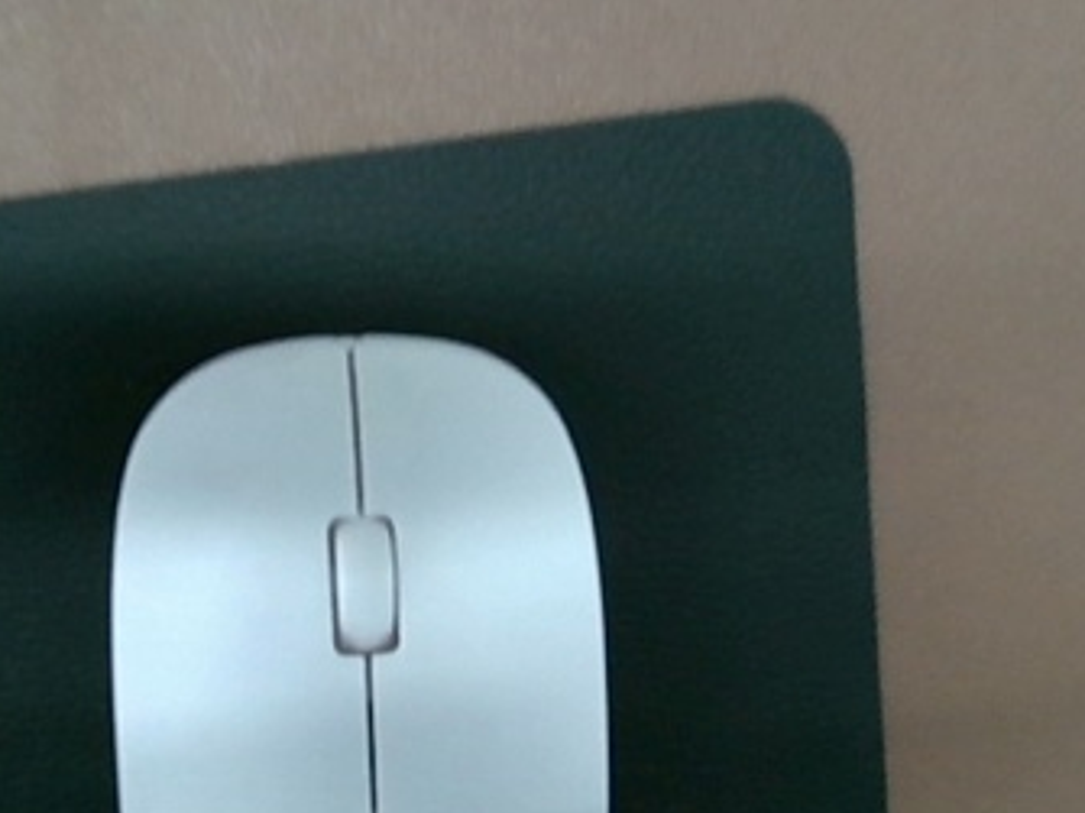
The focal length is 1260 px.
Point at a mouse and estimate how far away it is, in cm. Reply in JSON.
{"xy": [361, 681], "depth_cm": 15.5}
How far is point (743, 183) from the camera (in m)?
0.16
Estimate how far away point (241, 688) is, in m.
0.15
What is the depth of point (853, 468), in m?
0.17
